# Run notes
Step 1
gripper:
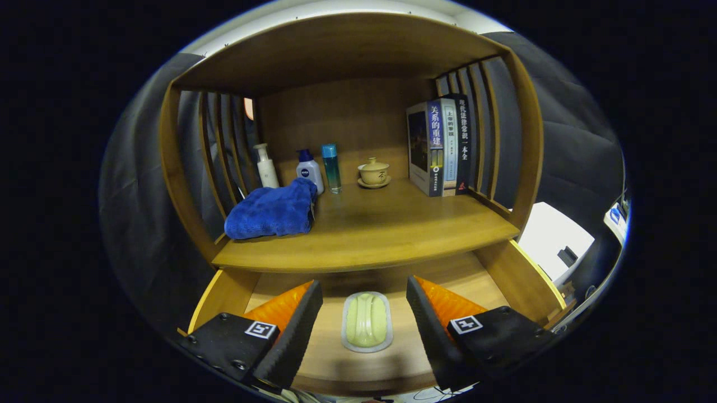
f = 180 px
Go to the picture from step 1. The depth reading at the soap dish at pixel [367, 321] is 22 cm.
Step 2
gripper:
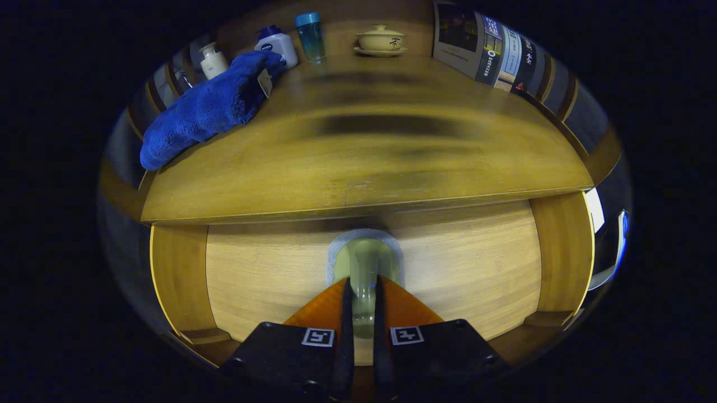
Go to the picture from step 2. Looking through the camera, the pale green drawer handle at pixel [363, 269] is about 14 cm away.
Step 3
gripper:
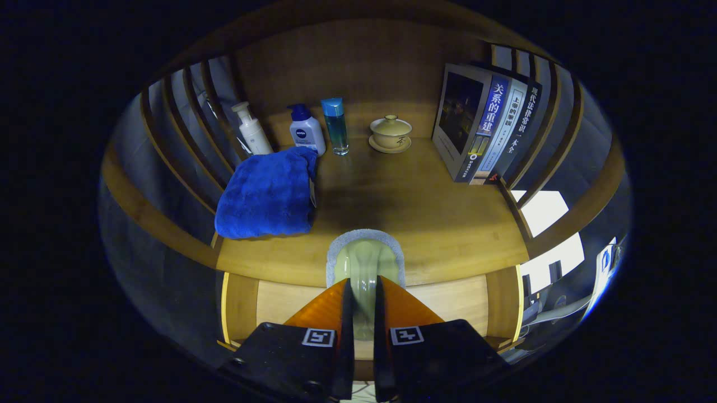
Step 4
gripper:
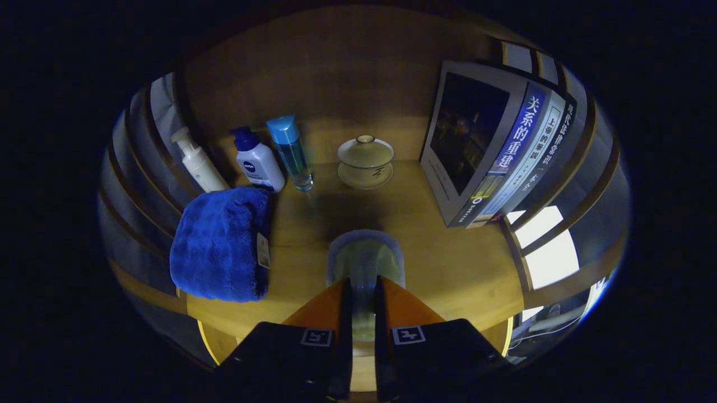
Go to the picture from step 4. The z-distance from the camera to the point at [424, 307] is 8 cm.
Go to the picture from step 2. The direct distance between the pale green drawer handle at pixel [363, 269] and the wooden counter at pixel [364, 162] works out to 9 cm.
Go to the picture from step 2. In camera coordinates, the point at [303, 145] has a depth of 10 cm.
